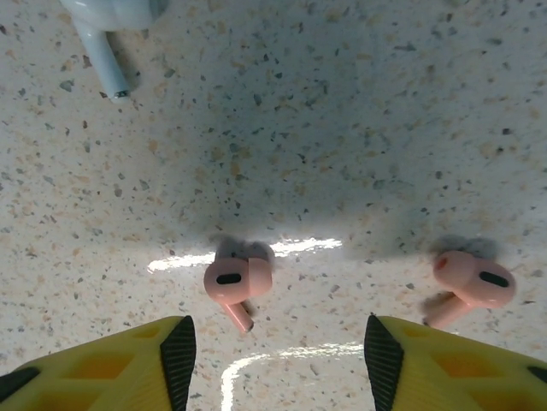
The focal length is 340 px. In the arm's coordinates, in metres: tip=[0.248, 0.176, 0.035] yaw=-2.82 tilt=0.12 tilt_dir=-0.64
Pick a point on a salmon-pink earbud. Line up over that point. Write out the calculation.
Salmon-pink earbud: at (232, 280)
Where the gripper would land: (284, 281)
Offset right in the image ≈ -0.015 m
Offset up in the image ≈ 0.007 m
Image right, in the arm's axes = (cos(yaw), sin(yaw)) = (cos(-2.82), sin(-2.82)) = (-0.949, -0.316)
Image up, in the arm's axes = (-sin(yaw), cos(yaw)) = (0.316, -0.949)
Move = offset right · image right + offset up · image up = -0.015 · (-0.949, -0.316) + 0.007 · (0.316, -0.949) = (0.016, -0.002) m
Goal = tip + move = (0.248, 0.176) + (0.016, -0.002) = (0.264, 0.174) m
Distance to move = √(0.016² + (-0.002)²) = 0.016 m
Already lined up (within 0.02 m)? 0.016 < 0.02, so yes
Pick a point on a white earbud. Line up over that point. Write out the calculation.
White earbud: at (96, 17)
Where the gripper would land: (284, 281)
Offset right in the image ≈ -0.044 m
Offset up in the image ≈ 0.081 m
Image right, in the arm's axes = (cos(yaw), sin(yaw)) = (cos(-2.82), sin(-2.82)) = (-0.949, -0.316)
Image up, in the arm's axes = (-sin(yaw), cos(yaw)) = (0.316, -0.949)
Move = offset right · image right + offset up · image up = -0.044 · (-0.949, -0.316) + 0.081 · (0.316, -0.949) = (0.067, -0.063) m
Goal = tip + move = (0.248, 0.176) + (0.067, -0.063) = (0.315, 0.113) m
Distance to move = √(0.067² + (-0.063)²) = 0.092 m
Already lined up (within 0.02 m)? 0.092 ≥ 0.02, so no
